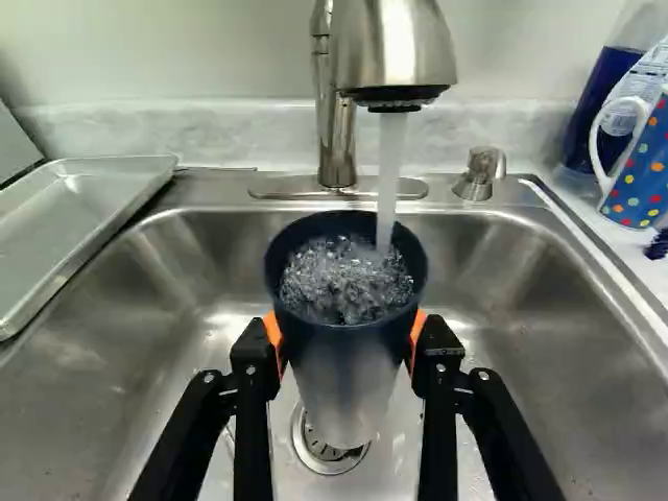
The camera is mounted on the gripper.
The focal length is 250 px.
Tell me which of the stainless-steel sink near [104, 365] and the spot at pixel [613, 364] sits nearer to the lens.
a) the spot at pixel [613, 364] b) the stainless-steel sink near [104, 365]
a) the spot at pixel [613, 364]
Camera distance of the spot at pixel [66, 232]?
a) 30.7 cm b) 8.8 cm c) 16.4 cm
a) 30.7 cm
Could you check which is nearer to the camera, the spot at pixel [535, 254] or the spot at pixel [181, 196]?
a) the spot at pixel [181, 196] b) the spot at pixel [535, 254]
b) the spot at pixel [535, 254]
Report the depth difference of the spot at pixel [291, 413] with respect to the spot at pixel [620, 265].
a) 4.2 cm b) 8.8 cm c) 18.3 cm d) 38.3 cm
b) 8.8 cm
